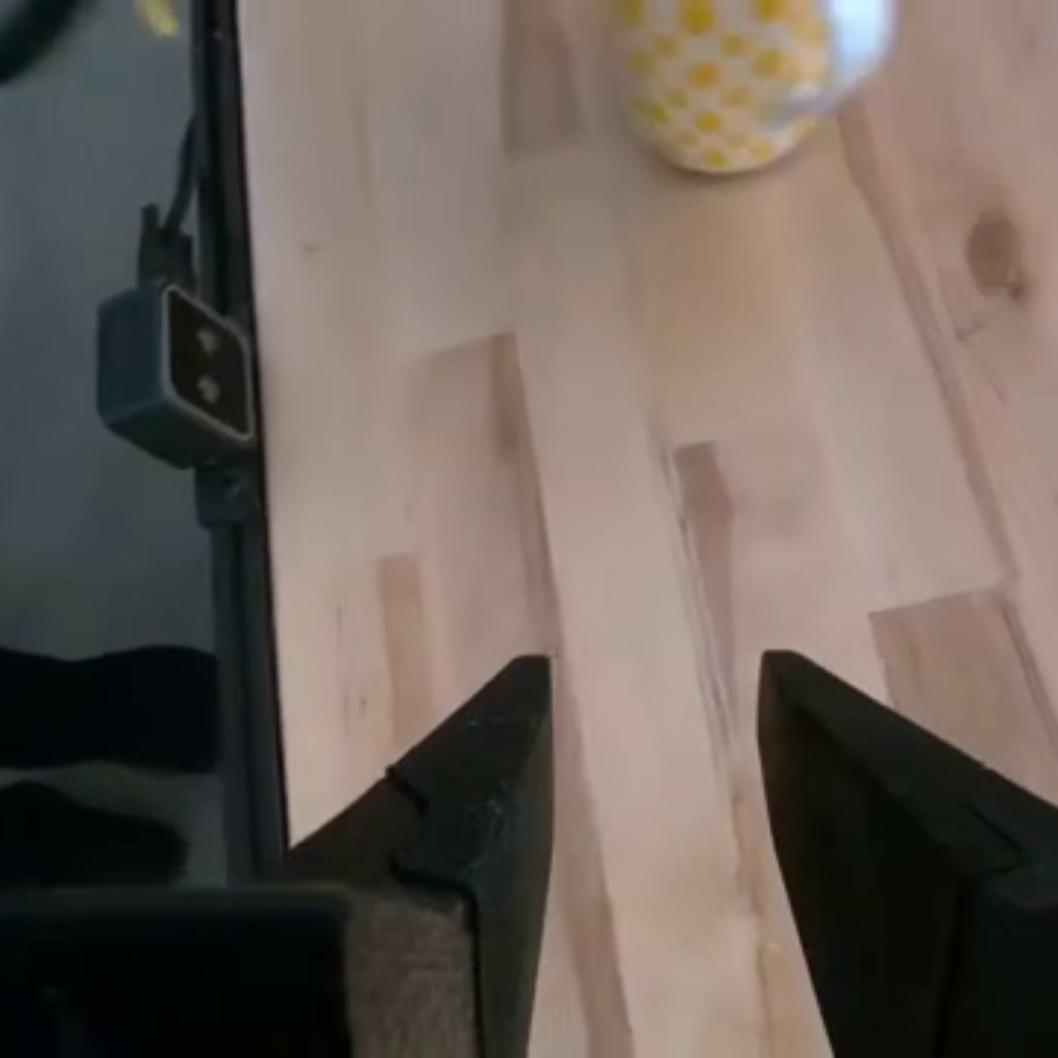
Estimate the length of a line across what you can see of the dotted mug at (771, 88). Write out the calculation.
True span ≈ 6.9 cm
Opposite edges: (627, 88), (850, 88)
Apparent span = 850 − 627 = 223 px
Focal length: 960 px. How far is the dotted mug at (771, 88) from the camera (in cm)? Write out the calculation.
Depth = focal length × true span ÷ apparent span = 960 × 6.9 ÷ 223 = 29.7 cm
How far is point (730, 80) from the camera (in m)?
0.28
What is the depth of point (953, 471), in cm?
28.0
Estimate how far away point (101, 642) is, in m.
1.26
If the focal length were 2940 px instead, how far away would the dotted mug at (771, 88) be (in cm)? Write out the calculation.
Depth = focal length × true span ÷ apparent span = 2940 × 6.9 ÷ 223 = 91.0 cm
